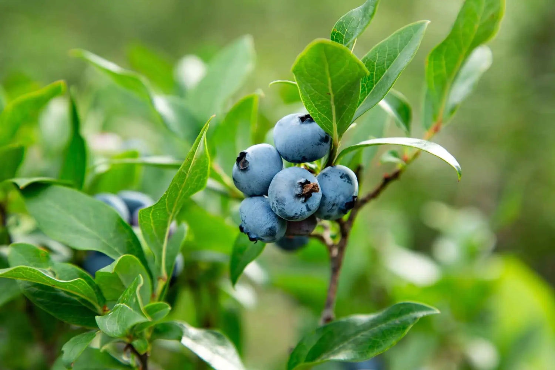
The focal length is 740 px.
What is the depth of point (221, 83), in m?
0.227
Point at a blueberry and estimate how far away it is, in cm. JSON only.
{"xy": [300, 138], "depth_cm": 16.3}
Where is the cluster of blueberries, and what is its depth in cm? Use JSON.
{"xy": [292, 185], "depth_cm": 16.0}
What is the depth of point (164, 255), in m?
0.183
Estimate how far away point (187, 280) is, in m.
0.249
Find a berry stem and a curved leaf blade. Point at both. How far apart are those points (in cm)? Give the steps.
Berry stem: pixel (349, 223), depth ≈ 18.5 cm
Curved leaf blade: pixel (174, 202), depth ≈ 17.2 cm
Offset across the image ≈ 4.2 cm
Depth offset = 18.5 - 17.2 = 1.3 cm
Straight-line distance = √(offset across the image² + depth offset²) = √(4.2² + 1.3²) = 4.4 cm
